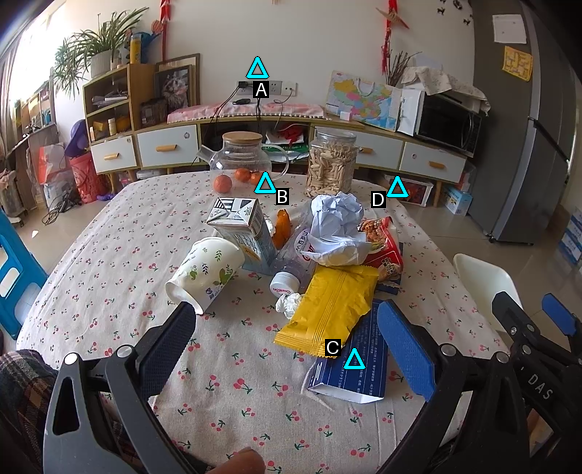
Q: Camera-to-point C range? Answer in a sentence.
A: In camera coordinates, point C has a depth of 16.8 centimeters.
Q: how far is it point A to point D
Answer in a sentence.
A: The actual distance between point A and point D is close to 104.0 centimeters.
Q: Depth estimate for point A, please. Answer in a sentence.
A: In camera coordinates, point A has a depth of 96.8 centimeters.
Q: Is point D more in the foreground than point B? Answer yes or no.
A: No
